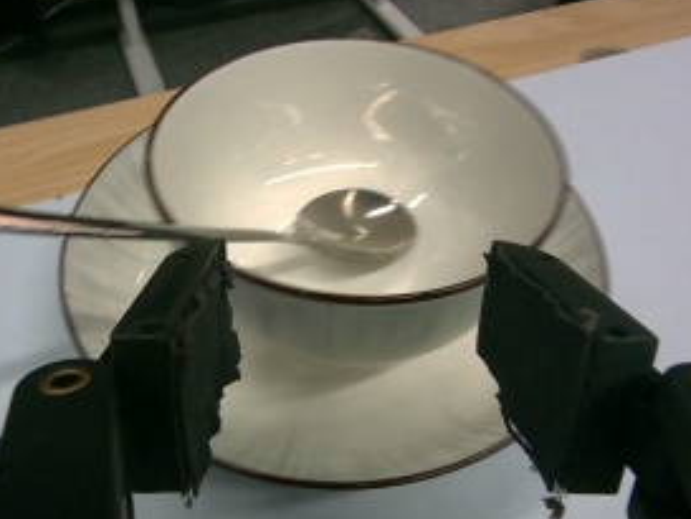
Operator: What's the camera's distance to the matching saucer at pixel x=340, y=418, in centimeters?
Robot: 16.6 cm
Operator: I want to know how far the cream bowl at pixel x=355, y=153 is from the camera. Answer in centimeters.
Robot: 20.2 cm
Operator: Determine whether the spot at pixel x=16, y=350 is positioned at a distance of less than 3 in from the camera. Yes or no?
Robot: no
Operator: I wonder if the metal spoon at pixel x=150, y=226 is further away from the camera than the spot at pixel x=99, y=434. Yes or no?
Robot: yes
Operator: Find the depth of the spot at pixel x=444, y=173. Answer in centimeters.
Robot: 19.6 cm
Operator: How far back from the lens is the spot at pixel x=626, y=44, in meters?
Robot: 0.393 m
